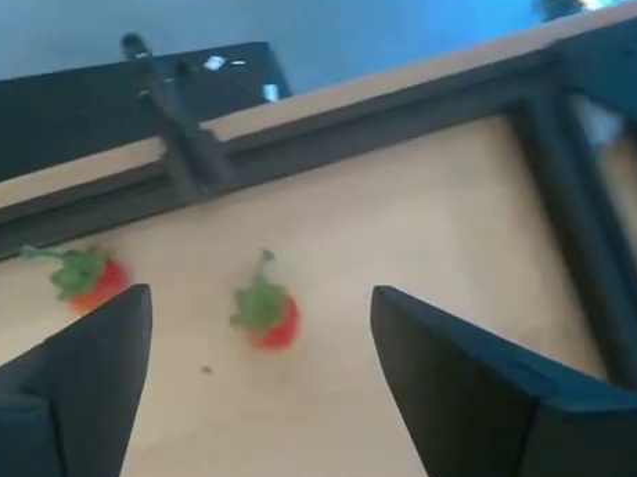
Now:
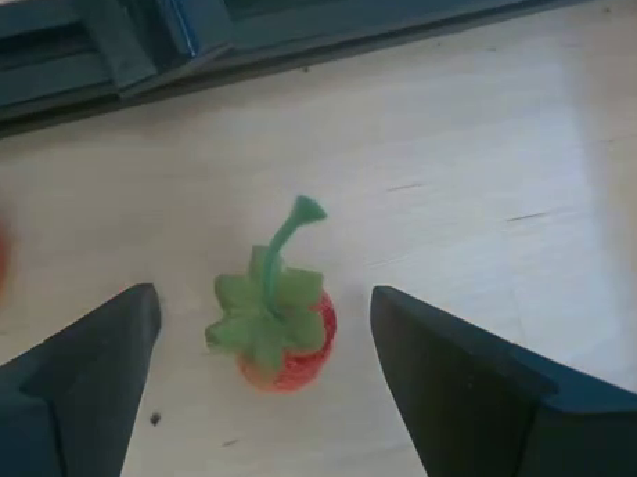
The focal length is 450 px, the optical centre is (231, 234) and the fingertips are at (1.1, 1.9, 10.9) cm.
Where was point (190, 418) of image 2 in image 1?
[228, 370]
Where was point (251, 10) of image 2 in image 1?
[254, 157]
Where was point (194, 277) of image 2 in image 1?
[224, 290]
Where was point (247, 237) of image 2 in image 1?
[249, 269]
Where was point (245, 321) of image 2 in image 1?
[248, 309]
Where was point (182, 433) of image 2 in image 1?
[224, 379]
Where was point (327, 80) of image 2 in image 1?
[293, 187]
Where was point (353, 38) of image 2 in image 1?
[305, 167]
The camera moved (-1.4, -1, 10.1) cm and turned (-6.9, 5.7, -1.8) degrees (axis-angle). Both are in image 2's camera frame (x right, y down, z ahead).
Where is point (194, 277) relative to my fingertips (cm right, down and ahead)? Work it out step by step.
In image 1: (224, 290)
Lens distortion: small
With the camera's turn undone = (224, 290) rotated by (6.9, -5.7, 1.8) degrees = (178, 235)
Parallax in y = 235 - 277 = -42 px
Pixels from centre = 235 - 234 = 1 px
Depth = (focal length * move down - pixels from centre * move ahead) / parallax = (450 * (-1) - 1 * 10.1) / (-42) = (-450 - 10.1) / (-42) = -460.1 / (-42) = 11.0 cm
Right of the camera = (x - centre x) * depth / focal length = (194 - 231) * 11.0 / 450 = -0.9 cm
Down from the camera = (y - centre y) * depth / focal length = (277 - 234) * 11.0 / 450 = 1.1 cm
From the fingertips = (right, down, depth) - fingertips = (-0.9, 1.1, 11.0) - (1.1, 1.9, 10.9) = (-2.0, -0.8, 0.1) cm
Would the fingertips close on that exact spot? yes
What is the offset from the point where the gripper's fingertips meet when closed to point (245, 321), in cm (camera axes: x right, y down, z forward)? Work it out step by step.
In image 1: (248, 309)
Lens distortion: small
With the camera's turn undone = (248, 309) rotated by (6.9, -5.7, 1.8) degrees = (202, 254)
Parallax in y = 254 - 321 = -67 px
Pixels from centre = 254 - 234 = 20 px
Depth = (focal length * move down - pixels from centre * move ahead) / parallax = (450 * (-1) - 20 * 10.1) / (-67) = (-450 - 202) / (-67) = -652 / (-67) = 9.7 cm
Right of the camera = (x - centre x) * depth / focal length = (245 - 231) * 9.7 / 450 = 0.3 cm
Down from the camera = (y - centre y) * depth / focal length = (321 - 234) * 9.7 / 450 = 1.9 cm
From the fingertips = (right, down, depth) - fingertips = (0.3, 1.9, 9.7) - (1.1, 1.9, 10.9) = (-0.8, 0.0, -1.2) cm
Would the fingertips close on that exact spot? yes
